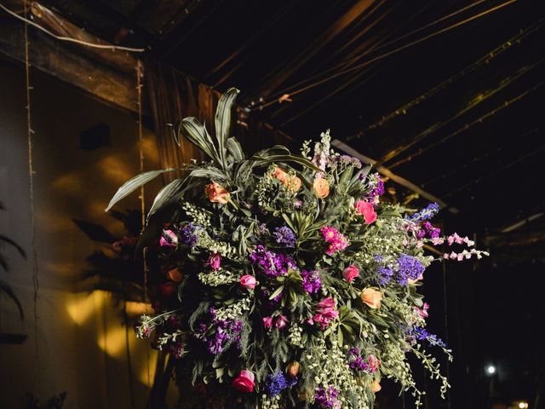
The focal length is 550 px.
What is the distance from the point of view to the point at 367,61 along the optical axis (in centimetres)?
288

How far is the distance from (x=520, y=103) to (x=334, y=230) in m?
3.40

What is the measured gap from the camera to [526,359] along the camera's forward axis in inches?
285

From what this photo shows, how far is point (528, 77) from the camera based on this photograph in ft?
12.5

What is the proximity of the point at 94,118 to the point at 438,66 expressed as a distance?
2118mm

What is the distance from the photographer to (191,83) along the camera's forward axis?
2.72 m

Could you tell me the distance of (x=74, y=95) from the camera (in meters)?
2.27

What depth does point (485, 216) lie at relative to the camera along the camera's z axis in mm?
6164

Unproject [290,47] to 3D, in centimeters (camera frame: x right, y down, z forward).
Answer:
(9, -77, 272)

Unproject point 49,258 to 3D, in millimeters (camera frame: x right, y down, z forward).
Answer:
(-819, 199, 2029)

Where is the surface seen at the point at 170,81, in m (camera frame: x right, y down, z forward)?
(-0.48, -0.58, 2.61)

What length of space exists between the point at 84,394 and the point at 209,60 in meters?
1.59

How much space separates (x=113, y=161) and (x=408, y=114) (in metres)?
2.17

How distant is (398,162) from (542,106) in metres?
1.14

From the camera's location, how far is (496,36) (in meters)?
3.25

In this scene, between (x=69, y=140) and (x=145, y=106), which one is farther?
(x=145, y=106)

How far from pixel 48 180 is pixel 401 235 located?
134 cm

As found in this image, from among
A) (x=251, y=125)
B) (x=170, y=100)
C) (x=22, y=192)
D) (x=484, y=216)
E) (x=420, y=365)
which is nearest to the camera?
(x=22, y=192)

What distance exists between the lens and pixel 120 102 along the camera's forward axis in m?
2.47

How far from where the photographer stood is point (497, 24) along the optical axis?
318cm

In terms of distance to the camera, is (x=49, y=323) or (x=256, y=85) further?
(x=256, y=85)

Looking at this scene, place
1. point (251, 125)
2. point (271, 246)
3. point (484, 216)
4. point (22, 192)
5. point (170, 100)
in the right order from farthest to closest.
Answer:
point (484, 216) → point (251, 125) → point (170, 100) → point (22, 192) → point (271, 246)

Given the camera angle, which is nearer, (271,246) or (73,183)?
(271,246)
